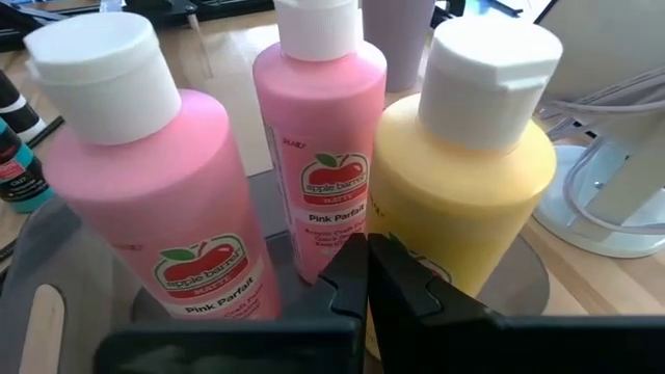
[request] Does the orange-yellow bottle stay within the width that fits between gripper fingers opened to 2.2 inches? Yes or no?
[reply] Yes
[request] Compared with the orange-yellow bottle, is the white cap at (98, 68) further right or left in the photo?
[reply] Left
[request] In the photo, compared with the white cap at (98, 68), is the orange-yellow bottle down or up?
[reply] Down
